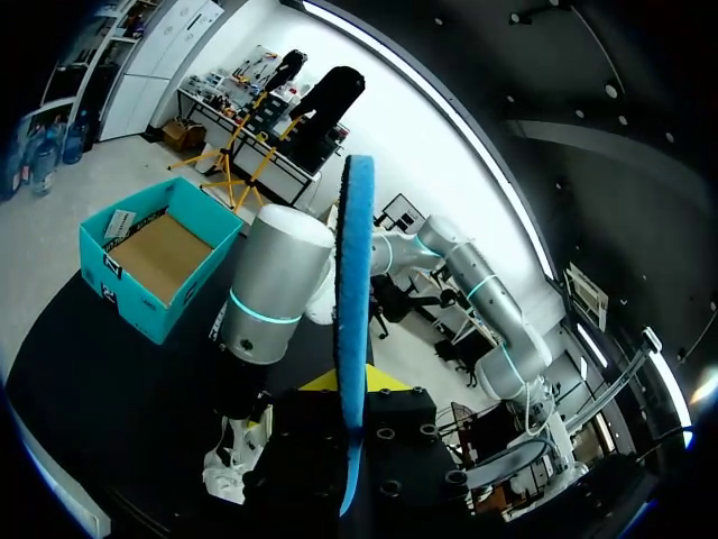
the spot at pixel (380, 220) z distance from camera: 3.00 m
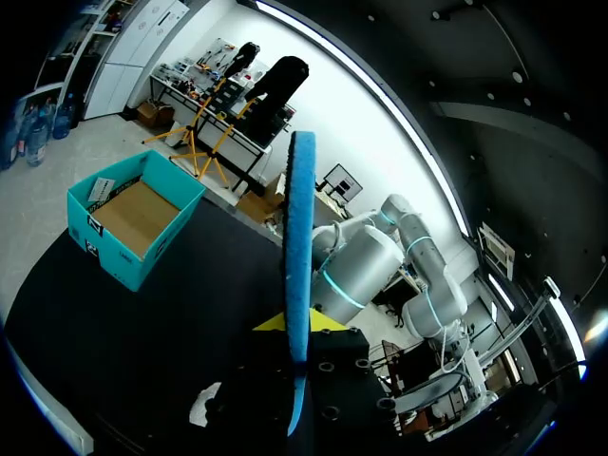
the spot at pixel (218, 179) z distance from camera: 2.62 m
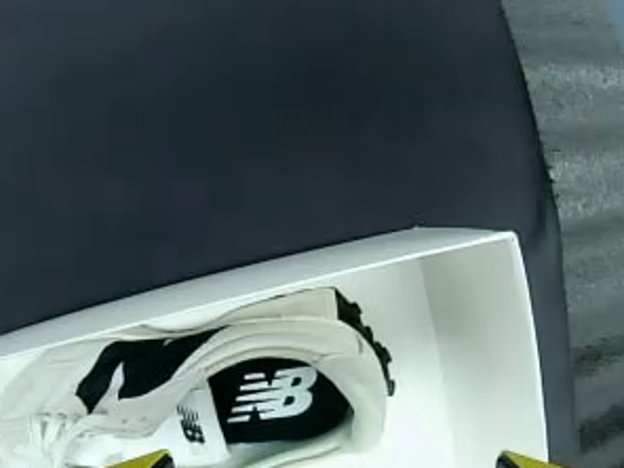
the spot at pixel (41, 28) z distance from camera: 0.29 m
